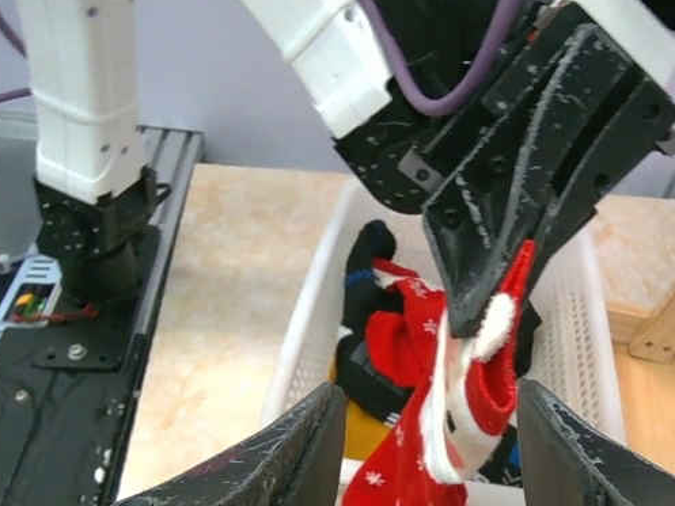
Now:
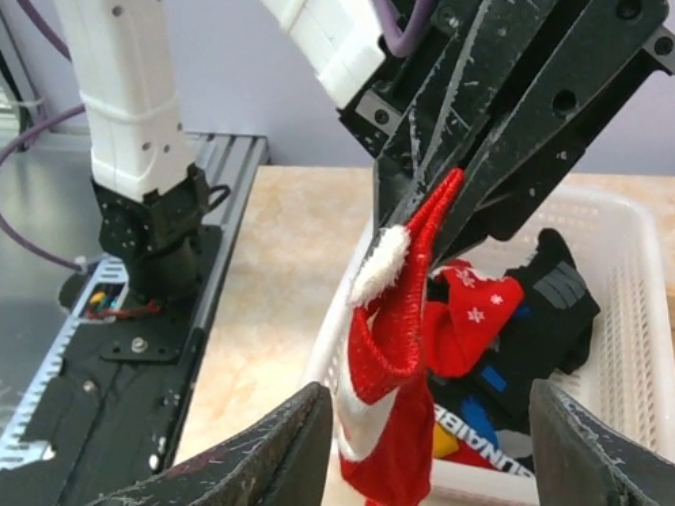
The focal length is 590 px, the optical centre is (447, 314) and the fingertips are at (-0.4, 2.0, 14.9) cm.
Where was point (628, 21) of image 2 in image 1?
[648, 120]
